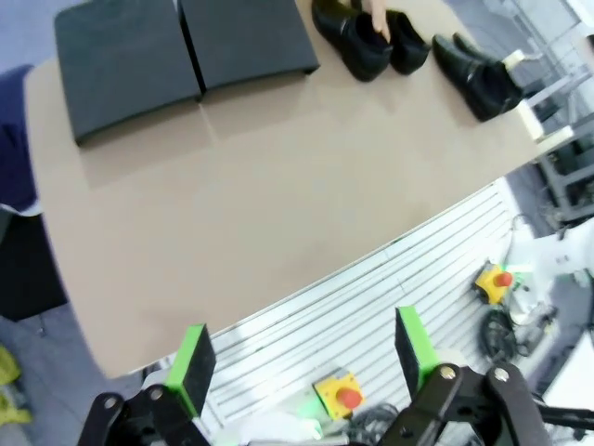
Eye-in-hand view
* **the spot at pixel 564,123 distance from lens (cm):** 240
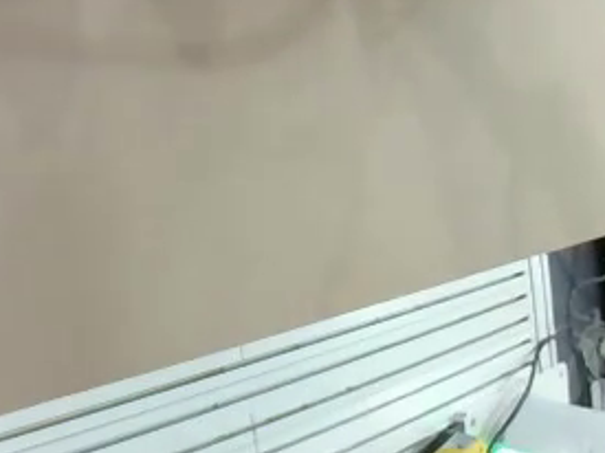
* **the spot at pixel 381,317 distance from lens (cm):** 83
